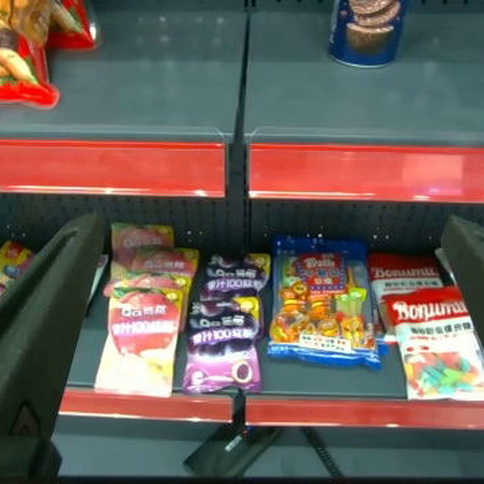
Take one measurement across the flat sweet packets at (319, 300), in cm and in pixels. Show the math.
True span ≈ 14.9 cm
Endpoints: (273, 298), (371, 304)
Apparent span = √((371 − 273)² + (304 − 298)²) = 98 px
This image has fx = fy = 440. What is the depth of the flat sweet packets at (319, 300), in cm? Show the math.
Depth = focal length × true span ÷ apparent span = 440 × 14.9 ÷ 98 = 66.9 cm
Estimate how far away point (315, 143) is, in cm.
32.1
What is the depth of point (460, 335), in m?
0.636
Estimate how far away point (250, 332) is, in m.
0.658
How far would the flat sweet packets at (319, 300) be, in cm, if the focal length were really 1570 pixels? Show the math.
Depth = focal length × true span ÷ apparent span = 1570 × 14.9 ÷ 98 = 238.7 cm
